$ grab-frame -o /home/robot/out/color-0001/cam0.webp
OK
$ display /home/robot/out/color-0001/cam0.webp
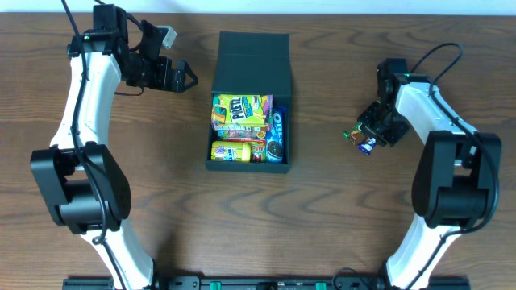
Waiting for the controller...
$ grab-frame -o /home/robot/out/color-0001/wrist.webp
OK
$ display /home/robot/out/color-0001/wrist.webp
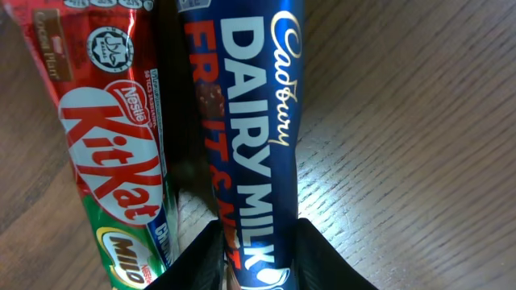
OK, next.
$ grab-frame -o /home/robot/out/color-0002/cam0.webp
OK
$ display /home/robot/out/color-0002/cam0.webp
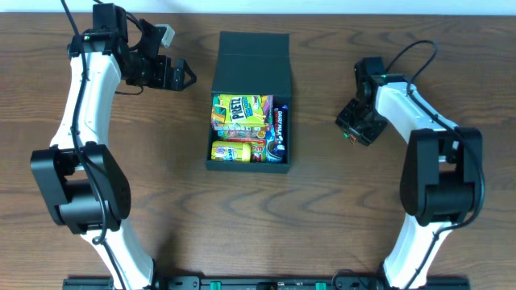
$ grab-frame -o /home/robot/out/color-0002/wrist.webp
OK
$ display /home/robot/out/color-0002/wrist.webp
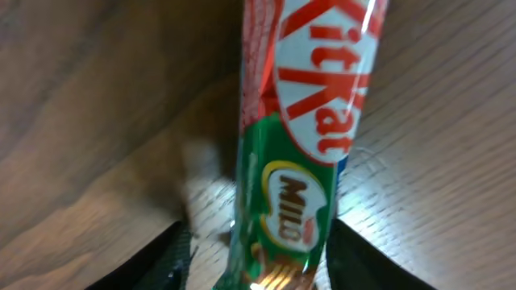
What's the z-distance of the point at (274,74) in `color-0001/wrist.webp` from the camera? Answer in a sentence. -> The image puts the point at (274,74) in `color-0001/wrist.webp` at a depth of 6 cm.
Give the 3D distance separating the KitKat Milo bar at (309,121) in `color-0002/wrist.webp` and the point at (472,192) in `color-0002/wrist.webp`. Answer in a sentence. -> The vector from the KitKat Milo bar at (309,121) in `color-0002/wrist.webp` to the point at (472,192) in `color-0002/wrist.webp` has a length of 7 cm.
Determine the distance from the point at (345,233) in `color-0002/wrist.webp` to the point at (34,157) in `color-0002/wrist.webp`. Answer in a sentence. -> The real-world distance between the point at (345,233) in `color-0002/wrist.webp` and the point at (34,157) in `color-0002/wrist.webp` is approximately 10 cm.
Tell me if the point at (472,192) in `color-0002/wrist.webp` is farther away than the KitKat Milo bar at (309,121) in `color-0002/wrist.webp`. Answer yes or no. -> yes
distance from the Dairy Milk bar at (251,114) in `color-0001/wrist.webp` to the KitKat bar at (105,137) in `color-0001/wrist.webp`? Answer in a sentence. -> Measured in 3D, the distance from the Dairy Milk bar at (251,114) in `color-0001/wrist.webp` to the KitKat bar at (105,137) in `color-0001/wrist.webp` is 4 cm.
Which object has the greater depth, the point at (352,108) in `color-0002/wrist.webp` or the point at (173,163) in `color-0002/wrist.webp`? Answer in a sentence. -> Of the pair the point at (352,108) in `color-0002/wrist.webp` and the point at (173,163) in `color-0002/wrist.webp`, the one farther out is the point at (173,163) in `color-0002/wrist.webp`.
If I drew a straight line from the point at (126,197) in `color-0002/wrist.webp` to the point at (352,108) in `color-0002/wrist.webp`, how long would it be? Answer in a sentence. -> The segment joining the point at (126,197) in `color-0002/wrist.webp` and the point at (352,108) in `color-0002/wrist.webp` has a length of 8 cm.
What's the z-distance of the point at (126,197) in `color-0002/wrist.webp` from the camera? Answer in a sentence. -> The point at (126,197) in `color-0002/wrist.webp` is at a depth of 9 cm.
